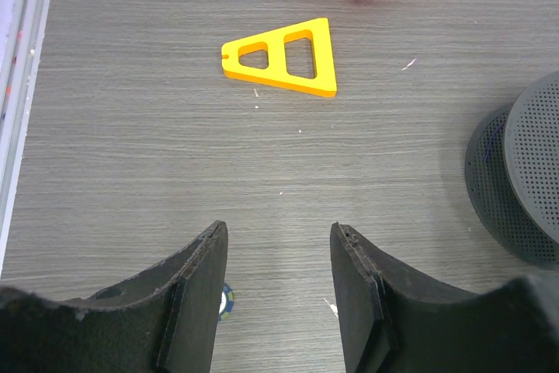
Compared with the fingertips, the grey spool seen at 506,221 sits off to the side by 0.236 m to the right.
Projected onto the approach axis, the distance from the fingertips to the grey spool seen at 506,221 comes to 0.120 m.
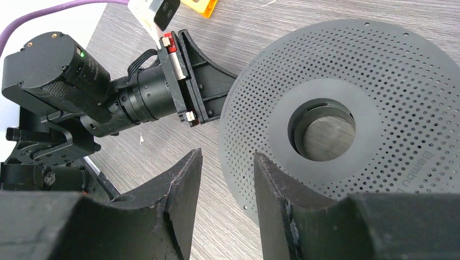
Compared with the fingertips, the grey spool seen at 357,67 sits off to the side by 0.107 m to the right.
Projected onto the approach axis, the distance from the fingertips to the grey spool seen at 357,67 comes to 0.081 m.
